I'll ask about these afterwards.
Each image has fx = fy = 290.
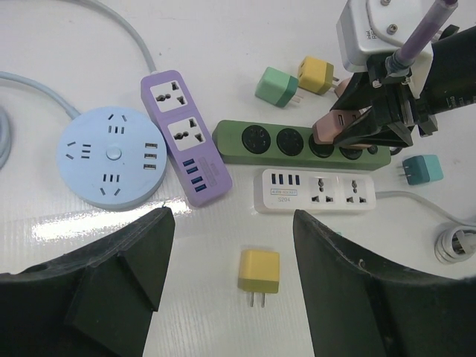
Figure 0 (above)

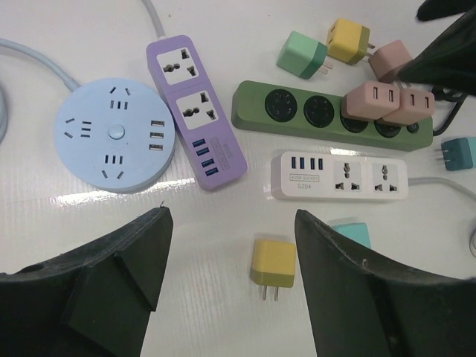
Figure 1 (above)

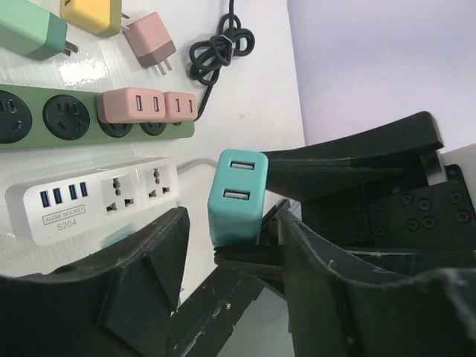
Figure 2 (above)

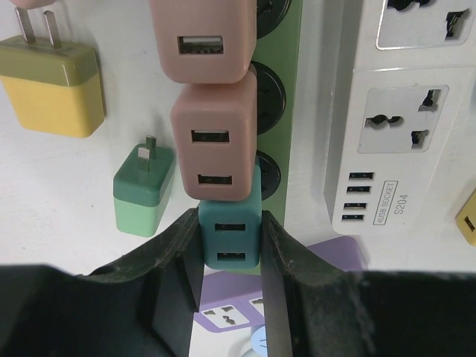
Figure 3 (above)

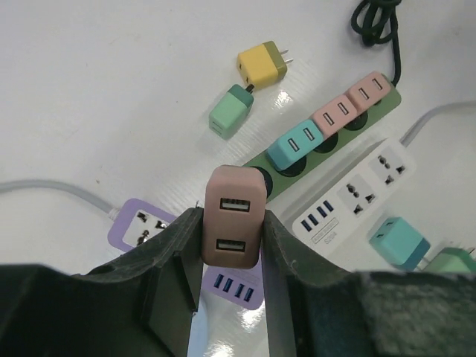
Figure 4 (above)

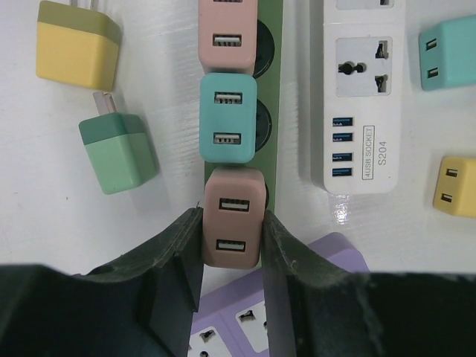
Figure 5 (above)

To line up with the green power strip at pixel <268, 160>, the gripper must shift right.
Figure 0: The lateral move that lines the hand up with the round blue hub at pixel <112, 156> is 13.0 centimeters left.
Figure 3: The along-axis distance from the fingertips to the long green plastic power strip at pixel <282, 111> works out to 2.7 centimeters.
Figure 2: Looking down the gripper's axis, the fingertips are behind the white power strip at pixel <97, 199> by 6.7 centimeters.
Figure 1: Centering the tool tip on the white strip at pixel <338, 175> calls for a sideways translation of 10.9 centimeters right.
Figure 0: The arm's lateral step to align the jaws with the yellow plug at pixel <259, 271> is 2.4 centimeters right.
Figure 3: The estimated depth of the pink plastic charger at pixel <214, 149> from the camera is 9.4 centimeters.
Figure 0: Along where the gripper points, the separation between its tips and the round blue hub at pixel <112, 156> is 12.5 centimeters.
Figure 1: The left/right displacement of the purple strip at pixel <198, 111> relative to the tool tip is 4.1 centimeters left.
